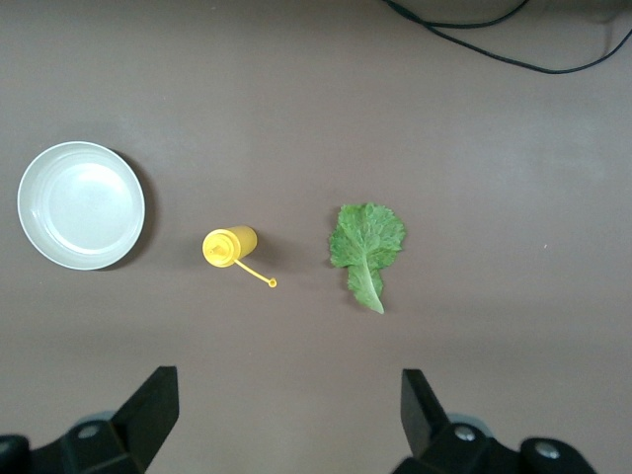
If a sheet were pulled sideways across the picture so it covered the yellow squeeze bottle seen at (224,246) before the leaf, which side would it come from, left or right? Answer: left
Suppose the yellow squeeze bottle seen at (224,246) gets packed so it sits right over the leaf. In the photo, does the yellow squeeze bottle seen at (224,246) move left or right? Answer: right
